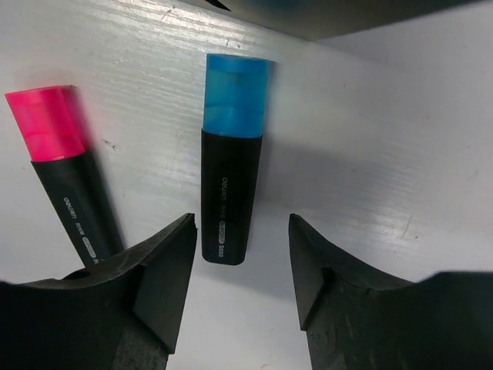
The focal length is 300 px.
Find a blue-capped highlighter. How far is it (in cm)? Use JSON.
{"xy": [236, 80], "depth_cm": 12.1}
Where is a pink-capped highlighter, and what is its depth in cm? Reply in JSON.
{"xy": [48, 117], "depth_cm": 13.5}
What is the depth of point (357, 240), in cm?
16.2
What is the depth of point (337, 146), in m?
0.143
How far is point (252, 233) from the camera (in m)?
0.166
